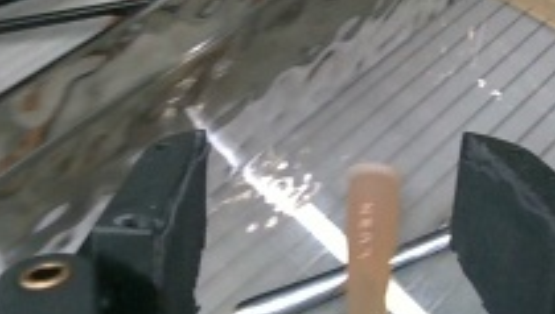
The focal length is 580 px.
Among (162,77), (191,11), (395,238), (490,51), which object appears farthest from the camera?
(490,51)

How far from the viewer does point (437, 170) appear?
0.23 m

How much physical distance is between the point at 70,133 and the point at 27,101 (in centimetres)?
2.5

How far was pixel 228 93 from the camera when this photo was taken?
19.8 centimetres

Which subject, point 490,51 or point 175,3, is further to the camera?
point 490,51

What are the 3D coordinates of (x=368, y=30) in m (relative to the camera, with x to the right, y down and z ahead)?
(0.038, -0.052, 0.235)

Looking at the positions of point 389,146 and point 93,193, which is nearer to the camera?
point 93,193

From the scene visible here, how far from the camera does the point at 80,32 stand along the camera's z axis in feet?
0.94

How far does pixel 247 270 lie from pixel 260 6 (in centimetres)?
9.5

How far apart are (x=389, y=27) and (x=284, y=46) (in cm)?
6.6

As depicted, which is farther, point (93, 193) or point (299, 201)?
point (299, 201)

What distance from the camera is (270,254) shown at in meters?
0.21

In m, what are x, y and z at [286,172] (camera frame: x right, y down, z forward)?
(0.004, 0.006, 0.233)

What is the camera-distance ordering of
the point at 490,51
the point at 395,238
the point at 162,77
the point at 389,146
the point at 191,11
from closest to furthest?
the point at 162,77 < the point at 191,11 < the point at 395,238 < the point at 389,146 < the point at 490,51

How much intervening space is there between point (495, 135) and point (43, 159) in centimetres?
17.1

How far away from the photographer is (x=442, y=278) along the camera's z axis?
205 mm

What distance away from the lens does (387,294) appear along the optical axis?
20.3 cm

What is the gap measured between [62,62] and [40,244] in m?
0.06

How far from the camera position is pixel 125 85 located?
19.1cm

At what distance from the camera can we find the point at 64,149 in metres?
0.16

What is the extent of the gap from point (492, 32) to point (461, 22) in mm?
15

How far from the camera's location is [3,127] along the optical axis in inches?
6.80

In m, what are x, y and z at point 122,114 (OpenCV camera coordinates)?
(-0.045, -0.012, 0.168)
